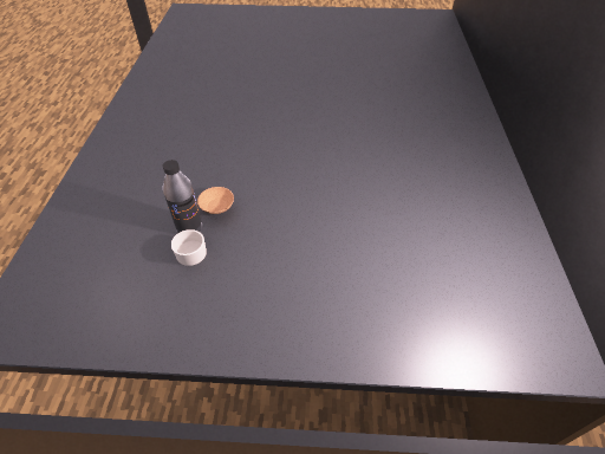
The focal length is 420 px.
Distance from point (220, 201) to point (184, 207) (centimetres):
14.3
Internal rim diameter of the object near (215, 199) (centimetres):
8.0
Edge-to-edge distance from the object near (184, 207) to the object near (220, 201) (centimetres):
1.3
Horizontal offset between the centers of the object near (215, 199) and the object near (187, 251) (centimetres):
14.3
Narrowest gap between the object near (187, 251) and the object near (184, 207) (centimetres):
1.4
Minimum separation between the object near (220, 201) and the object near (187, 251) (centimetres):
6.8
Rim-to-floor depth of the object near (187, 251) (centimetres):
3.1
